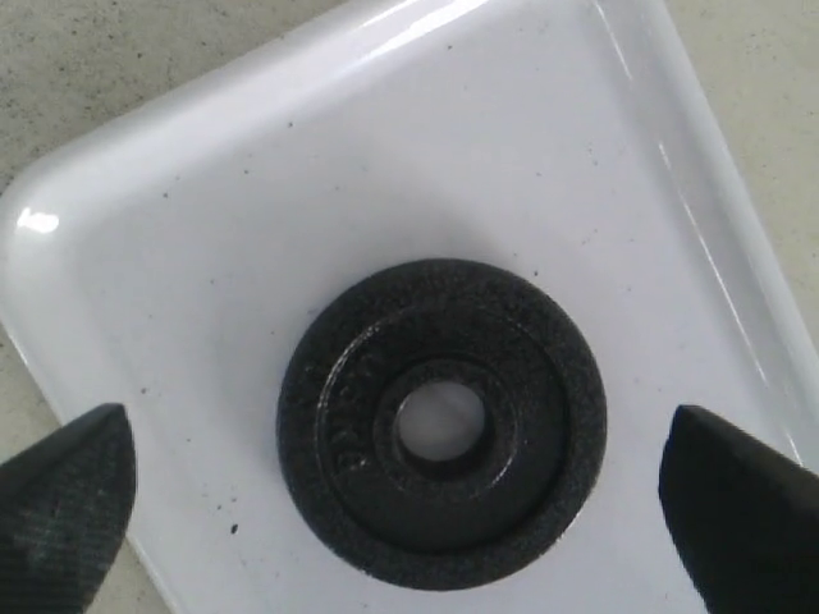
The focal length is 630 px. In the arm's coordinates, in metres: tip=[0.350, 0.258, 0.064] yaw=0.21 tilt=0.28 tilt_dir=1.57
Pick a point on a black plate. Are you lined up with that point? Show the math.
Black plate: pixel (443, 421)
Going straight down, the gripper lands at: (391, 379)
Gap right in the picture ≈ 0.016 m
Gap up in the picture ≈ -0.015 m
Picture right, in the arm's axes = (cos(yaw), sin(yaw)) = (cos(0.21), sin(0.21)) = (0.978, 0.208)
Picture up, in the arm's axes = (-sin(yaw), cos(yaw)) = (-0.208, 0.978)
Move = gap right × picture right + gap up × picture up = 0.016 × (0.978, 0.208) + (-0.015) × (-0.208, 0.978) = (0.019, -0.011) m
New position = tip + move = (0.350, 0.258) + (0.019, -0.011) = (0.369, 0.247) m
Distance to move = √(0.019² + (-0.011)²) = 0.022 m
Lined up (within 0.02 m)? 0.022 ≥ 0.02, so no
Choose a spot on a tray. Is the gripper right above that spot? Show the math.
Tray: pixel (383, 154)
Going straight down, the gripper lands at: (391, 379)
Gap right in the picture ≈ -0.002 m
Gap up in the picture ≈ 0.063 m
Picture right, in the arm's axes = (cos(yaw), sin(yaw)) = (cos(0.21), sin(0.21)) = (0.978, 0.208)
Picture up, in the arm's axes = (-sin(yaw), cos(yaw)) = (-0.208, 0.978)
Move = gap right × picture right + gap up × picture up = -0.002 × (0.978, 0.208) + 0.063 × (-0.208, 0.978) = (-0.015, 0.061) m
New position = tip + move = (0.350, 0.258) + (-0.015, 0.061) = (0.335, 0.319) m
Distance to move = √((-0.015)² + 0.061²) = 0.063 m
Lined up (within 0.02 m)? 0.063 ≥ 0.02, so no
